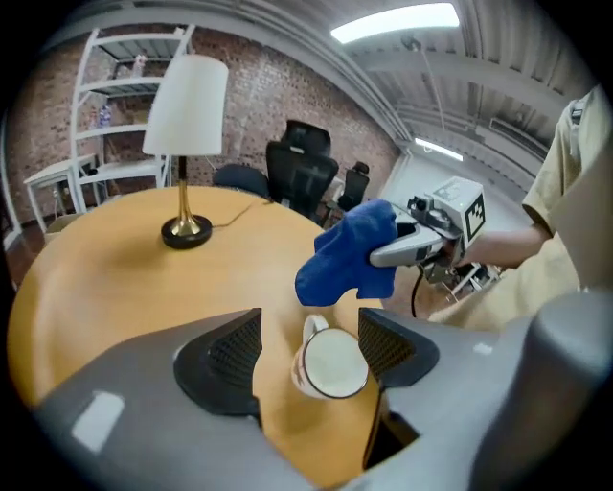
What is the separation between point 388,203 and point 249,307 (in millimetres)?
281

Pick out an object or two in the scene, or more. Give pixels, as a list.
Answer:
- mug (329, 362)

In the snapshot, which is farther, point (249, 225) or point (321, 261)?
point (249, 225)

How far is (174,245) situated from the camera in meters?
0.26

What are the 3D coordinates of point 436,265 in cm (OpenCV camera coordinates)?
(18.9, 3.6, 17.3)

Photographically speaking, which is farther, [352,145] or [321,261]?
[352,145]

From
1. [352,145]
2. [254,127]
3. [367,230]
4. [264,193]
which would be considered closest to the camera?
[367,230]

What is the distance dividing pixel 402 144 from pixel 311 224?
4.54 m

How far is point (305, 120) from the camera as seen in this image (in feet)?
6.32

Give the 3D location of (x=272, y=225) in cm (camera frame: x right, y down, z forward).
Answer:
(-12.5, -5.4, 48.7)

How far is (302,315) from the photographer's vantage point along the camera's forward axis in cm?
25.8

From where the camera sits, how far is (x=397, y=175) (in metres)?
3.82

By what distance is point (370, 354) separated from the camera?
7.0cm

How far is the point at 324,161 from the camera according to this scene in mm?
785

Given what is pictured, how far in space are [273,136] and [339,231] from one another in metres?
2.34

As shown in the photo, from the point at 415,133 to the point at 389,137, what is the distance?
733 mm

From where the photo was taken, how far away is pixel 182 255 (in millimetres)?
263

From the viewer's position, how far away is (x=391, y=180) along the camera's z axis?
398.6 cm
